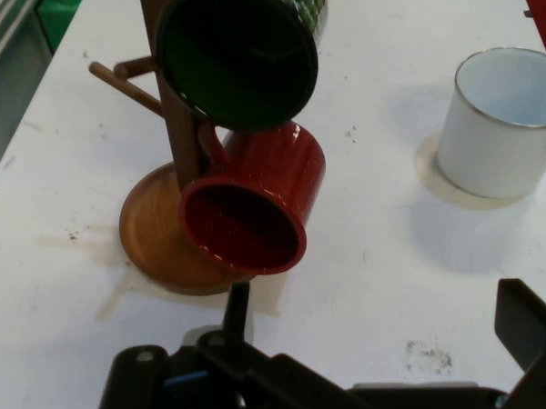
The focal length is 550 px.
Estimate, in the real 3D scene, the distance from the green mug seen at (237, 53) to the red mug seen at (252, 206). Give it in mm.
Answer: 147 millimetres.
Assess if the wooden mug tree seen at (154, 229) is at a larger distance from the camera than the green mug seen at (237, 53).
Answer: Yes.
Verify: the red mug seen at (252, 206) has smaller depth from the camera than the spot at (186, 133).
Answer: No.
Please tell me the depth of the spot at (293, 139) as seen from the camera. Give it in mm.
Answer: 410 millimetres.
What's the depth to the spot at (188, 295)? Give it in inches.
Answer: 18.2 inches.
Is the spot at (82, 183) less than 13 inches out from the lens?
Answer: No.
